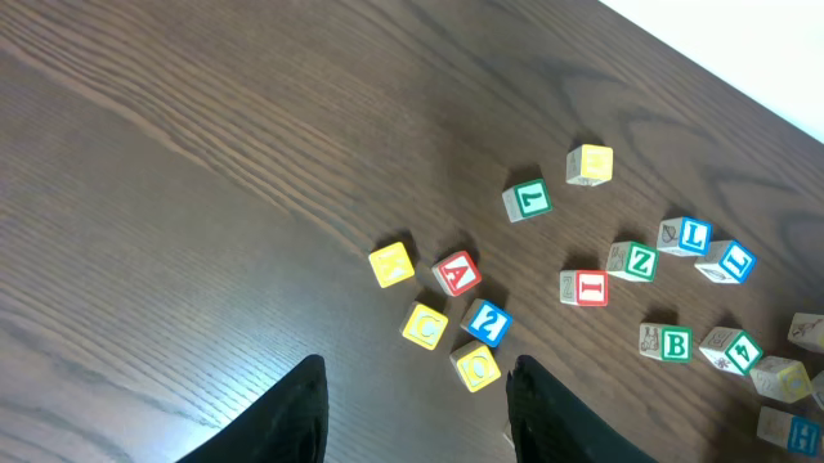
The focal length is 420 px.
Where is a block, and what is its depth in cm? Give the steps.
Pixel: (725, 265)
Opposite edges: (712, 281), (741, 245)
Apparent size = sqrt((741 - 712)^2 + (281 - 245)^2) = 46 px
Actual size ≈ 4.3 cm
Distance from the camera = focal length * actual size / apparent size = 420 * 4.3 / 46 = 39.3 cm
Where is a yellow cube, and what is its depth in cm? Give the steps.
Pixel: (390, 263)
Opposite edges: (375, 271), (408, 257)
Apparent size = sqrt((408 - 375)^2 + (271 - 257)^2) = 36 px
Actual size ≈ 3.0 cm
Distance from the camera = focal length * actual size / apparent size = 420 * 3.0 / 36 = 35.0 cm
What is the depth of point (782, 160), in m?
0.439
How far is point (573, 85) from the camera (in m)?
0.418
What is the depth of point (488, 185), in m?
0.397
